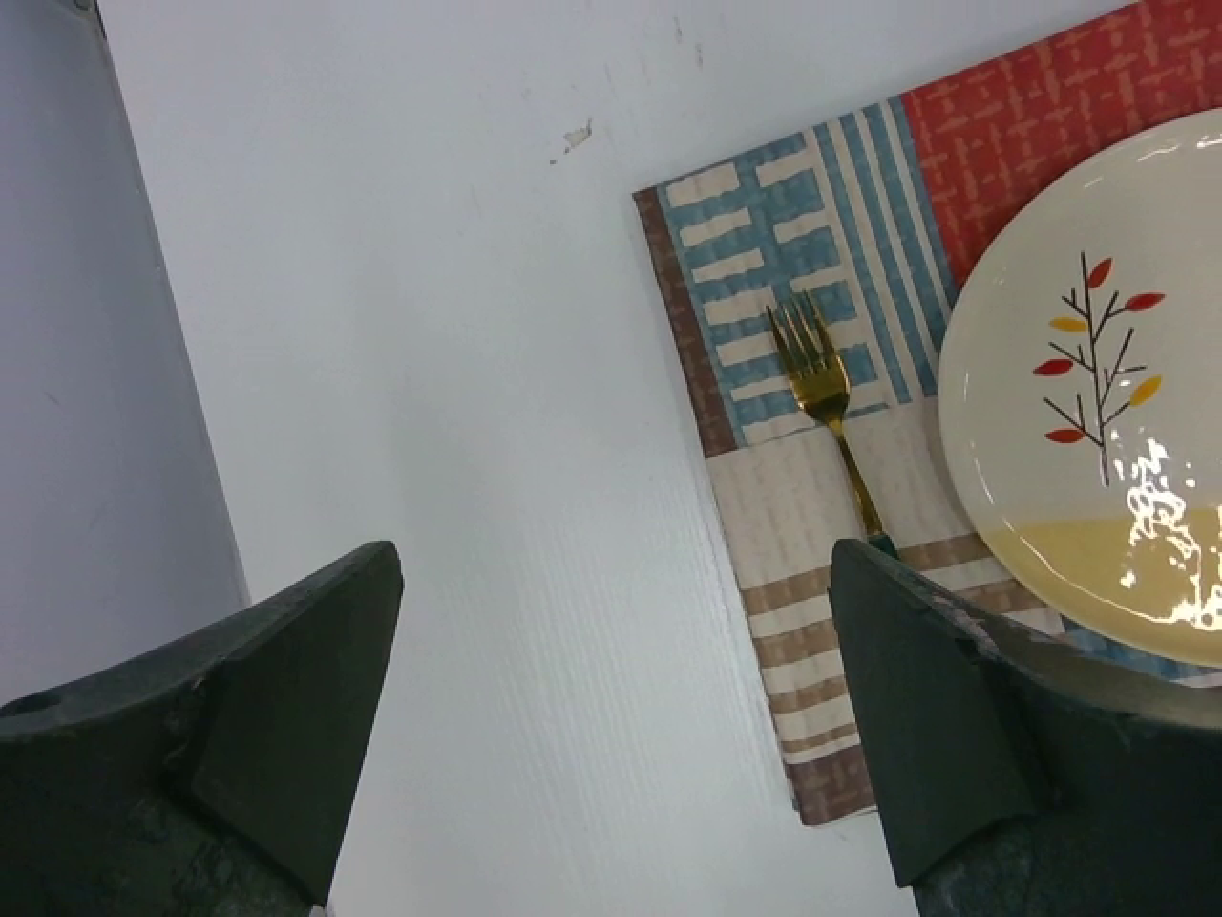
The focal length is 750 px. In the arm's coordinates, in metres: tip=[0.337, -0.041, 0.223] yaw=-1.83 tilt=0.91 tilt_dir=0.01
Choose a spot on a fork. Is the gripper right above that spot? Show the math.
Fork: at (812, 363)
Spot straight below the gripper: (757, 493)
Offset right in the picture: about 0.025 m
Offset up in the picture: about 0.057 m
Picture right, in the arm's axes = (cos(yaw), sin(yaw)) = (cos(-1.83), sin(-1.83)) = (-0.256, -0.967)
Picture up, in the arm's axes = (-sin(yaw), cos(yaw)) = (0.967, -0.256)
Move = offset right * picture right + offset up * picture up = 0.025 * (-0.256, -0.967) + 0.057 * (0.967, -0.256) = (0.049, -0.039) m
Goal = tip + move = (0.337, -0.041) + (0.049, -0.039) = (0.386, -0.080) m
Distance to move = sqrt(0.049^2 + (-0.039)^2) = 0.063 m
Lined up (within 0.02 m)? 0.063 >= 0.02, so no
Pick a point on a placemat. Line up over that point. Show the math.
Placemat: at (871, 209)
Spot straight below the gripper: (757, 493)
Offset right in the picture: about 0.051 m
Offset up in the picture: about 0.123 m
Picture right, in the arm's axes = (cos(yaw), sin(yaw)) = (cos(-1.83), sin(-1.83)) = (-0.256, -0.967)
Picture up, in the arm's axes = (-sin(yaw), cos(yaw)) = (0.967, -0.256)
Move = offset right * picture right + offset up * picture up = 0.051 * (-0.256, -0.967) + 0.123 * (0.967, -0.256) = (0.106, -0.081) m
Goal = tip + move = (0.337, -0.041) + (0.106, -0.081) = (0.443, -0.122) m
Distance to move = sqrt(0.106^2 + (-0.081)^2) = 0.133 m
Lined up already (within 0.02 m)? 0.133 >= 0.02, so no
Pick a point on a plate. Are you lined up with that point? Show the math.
Plate: at (1079, 377)
Spot straight below the gripper: (757, 493)
Offset right in the picture: about 0.130 m
Offset up in the picture: about 0.048 m
Picture right, in the arm's axes = (cos(yaw), sin(yaw)) = (cos(-1.83), sin(-1.83)) = (-0.256, -0.967)
Picture up, in the arm's axes = (-sin(yaw), cos(yaw)) = (0.967, -0.256)
Move = offset right * picture right + offset up * picture up = 0.130 * (-0.256, -0.967) + 0.048 * (0.967, -0.256) = (0.013, -0.138) m
Goal = tip + move = (0.337, -0.041) + (0.013, -0.138) = (0.350, -0.179) m
Distance to move = sqrt(0.013^2 + (-0.138)^2) = 0.139 m
Lined up (within 0.02 m)? 0.139 >= 0.02, so no
